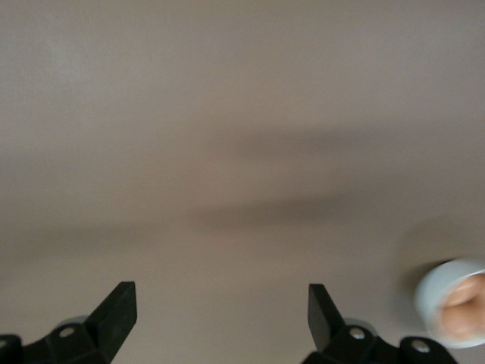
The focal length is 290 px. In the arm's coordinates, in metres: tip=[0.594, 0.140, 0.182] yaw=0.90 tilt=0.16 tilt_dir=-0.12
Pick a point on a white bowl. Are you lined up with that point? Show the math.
White bowl: pixel (433, 291)
Going straight down, the gripper lands at: (219, 193)
Offset right in the image ≈ 0.273 m
Offset up in the image ≈ -0.137 m
Image right, in the arm's axes = (cos(yaw), sin(yaw)) = (cos(0.90), sin(0.90)) = (0.622, 0.783)
Image up, in the arm's axes = (-sin(yaw), cos(yaw)) = (-0.783, 0.622)
Move = offset right · image right + offset up · image up = 0.273 · (0.622, 0.783) + (-0.137) · (-0.783, 0.622) = (0.277, 0.129) m
New position = tip + move = (0.594, 0.140) + (0.277, 0.129) = (0.871, 0.269) m
Distance to move = √(0.277² + 0.129²) = 0.306 m
Lined up (within 0.02 m)? 0.306 ≥ 0.02, so no
